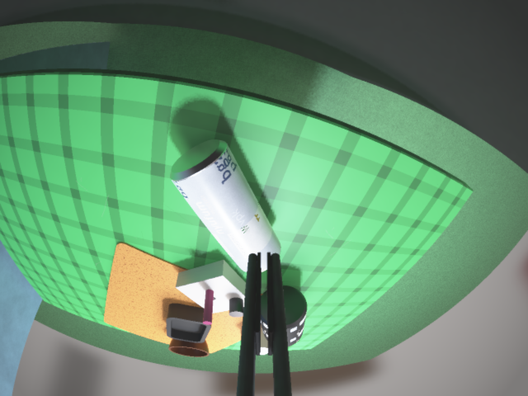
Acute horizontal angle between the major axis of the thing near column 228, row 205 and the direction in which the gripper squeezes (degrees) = 68 degrees
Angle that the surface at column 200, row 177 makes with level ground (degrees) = 12 degrees
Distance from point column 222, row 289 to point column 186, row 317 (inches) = 5 inches
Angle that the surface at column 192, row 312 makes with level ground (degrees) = 90 degrees
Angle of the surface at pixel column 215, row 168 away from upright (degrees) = 51 degrees
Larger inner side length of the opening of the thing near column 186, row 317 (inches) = 5 inches
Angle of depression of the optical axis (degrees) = 53 degrees
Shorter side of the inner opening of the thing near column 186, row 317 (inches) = 3 inches
